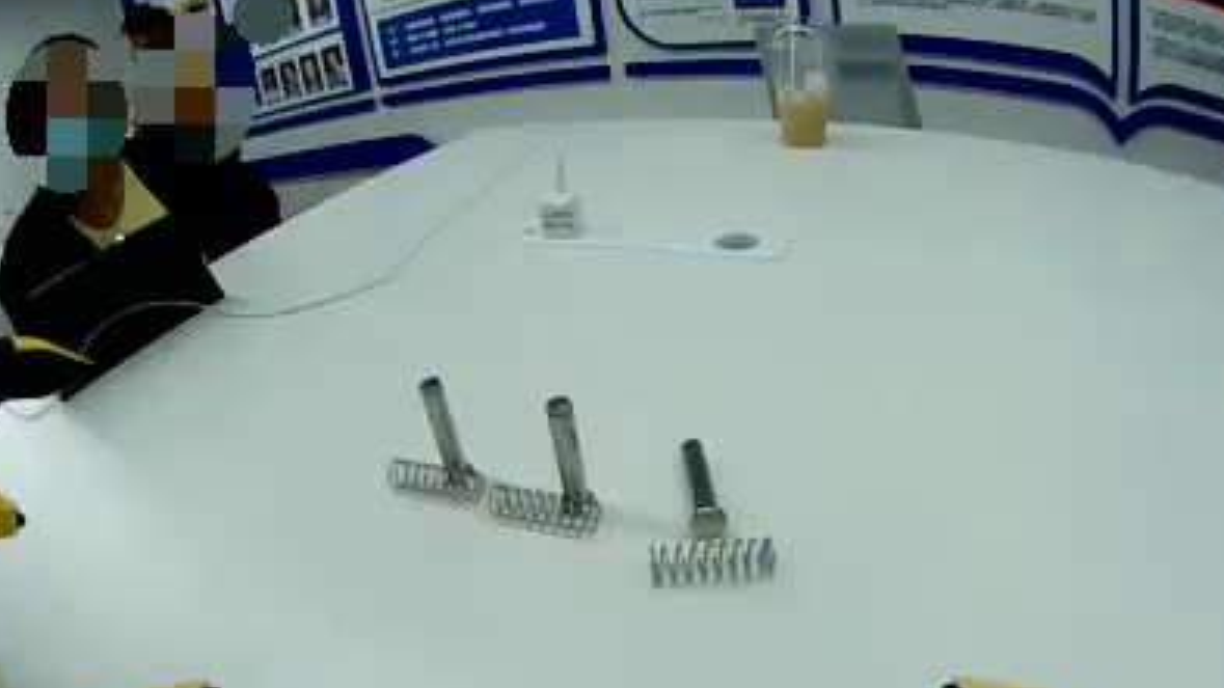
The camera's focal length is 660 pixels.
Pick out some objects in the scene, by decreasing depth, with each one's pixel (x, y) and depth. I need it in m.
1. gray mesh chair: [867, 70], 1.535 m
2. plastic cup with drink: [801, 91], 0.793 m
3. small white bottle: [559, 210], 0.600 m
4. metal spring: [412, 477], 0.339 m
5. metal spring: [527, 508], 0.307 m
6. metal spring: [714, 561], 0.258 m

